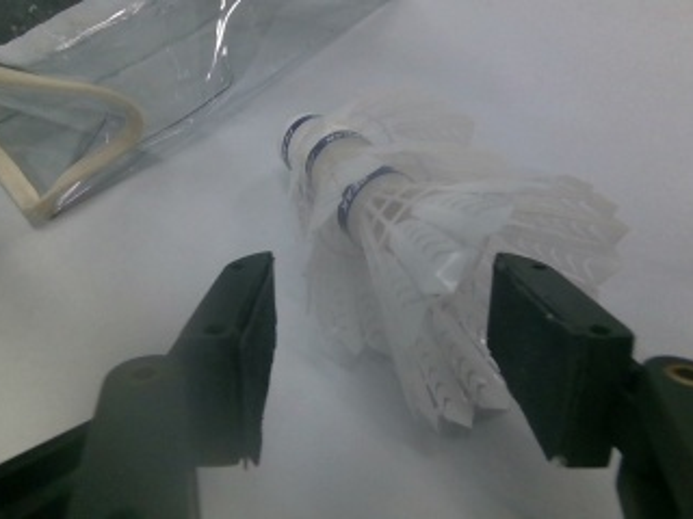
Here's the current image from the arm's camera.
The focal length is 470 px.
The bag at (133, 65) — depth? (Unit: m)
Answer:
0.301 m.
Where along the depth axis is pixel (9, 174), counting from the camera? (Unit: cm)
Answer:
23.3 cm.
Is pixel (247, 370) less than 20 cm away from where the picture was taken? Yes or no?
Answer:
Yes.
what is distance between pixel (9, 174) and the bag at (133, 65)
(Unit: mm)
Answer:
111 mm.
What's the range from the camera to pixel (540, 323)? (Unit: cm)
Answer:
7.5 cm.
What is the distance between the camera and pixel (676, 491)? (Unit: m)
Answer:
0.052 m.
